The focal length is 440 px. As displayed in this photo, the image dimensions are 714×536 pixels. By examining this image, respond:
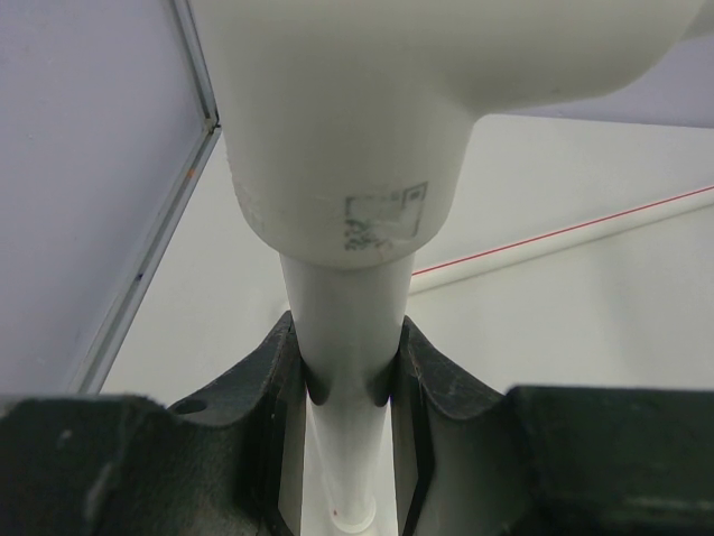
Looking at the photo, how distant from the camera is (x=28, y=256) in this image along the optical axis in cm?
38.0

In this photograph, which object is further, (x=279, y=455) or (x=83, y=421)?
(x=279, y=455)

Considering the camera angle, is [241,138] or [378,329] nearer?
[241,138]

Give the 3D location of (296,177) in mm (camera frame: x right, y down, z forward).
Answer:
(-9, -13, 64)

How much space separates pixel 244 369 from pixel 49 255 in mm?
406

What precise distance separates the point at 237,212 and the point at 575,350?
1.327 ft

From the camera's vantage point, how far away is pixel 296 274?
8.8 centimetres

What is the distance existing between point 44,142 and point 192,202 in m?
0.180

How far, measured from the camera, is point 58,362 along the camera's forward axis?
1.400 feet

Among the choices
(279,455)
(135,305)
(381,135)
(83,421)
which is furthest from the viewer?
(135,305)

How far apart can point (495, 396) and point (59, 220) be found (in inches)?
17.98

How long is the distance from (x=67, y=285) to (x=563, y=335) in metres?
0.492

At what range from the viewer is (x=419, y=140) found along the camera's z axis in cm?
6.0

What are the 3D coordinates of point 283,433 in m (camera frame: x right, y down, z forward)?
(-0.015, 0.033, 0.087)

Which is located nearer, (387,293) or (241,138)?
(241,138)

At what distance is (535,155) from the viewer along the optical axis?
596 millimetres

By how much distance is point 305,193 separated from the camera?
0.066 metres

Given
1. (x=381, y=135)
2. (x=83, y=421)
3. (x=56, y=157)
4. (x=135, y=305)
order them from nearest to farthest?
(x=83, y=421) < (x=381, y=135) < (x=56, y=157) < (x=135, y=305)

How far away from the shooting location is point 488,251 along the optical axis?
18.72 inches

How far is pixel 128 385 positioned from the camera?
1.345ft

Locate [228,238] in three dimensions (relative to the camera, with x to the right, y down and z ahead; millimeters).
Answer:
(-150, -35, 513)

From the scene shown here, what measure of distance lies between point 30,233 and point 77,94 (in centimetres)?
14.2

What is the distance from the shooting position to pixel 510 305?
0.456 meters
